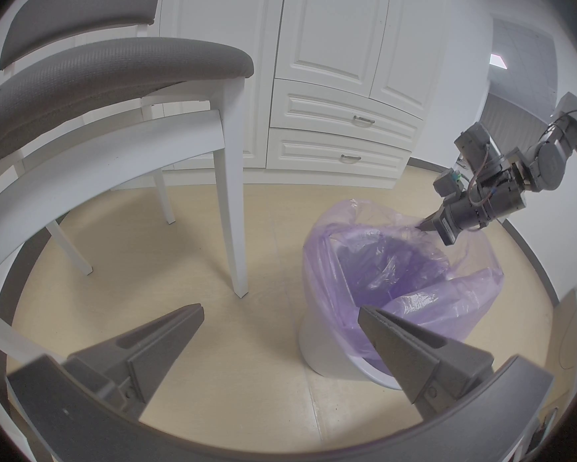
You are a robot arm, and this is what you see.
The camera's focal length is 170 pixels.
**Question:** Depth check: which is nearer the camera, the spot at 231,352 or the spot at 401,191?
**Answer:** the spot at 231,352

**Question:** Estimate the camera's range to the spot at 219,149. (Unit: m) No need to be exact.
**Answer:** 0.16 m

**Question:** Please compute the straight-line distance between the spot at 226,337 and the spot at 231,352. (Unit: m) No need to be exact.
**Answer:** 0.04 m

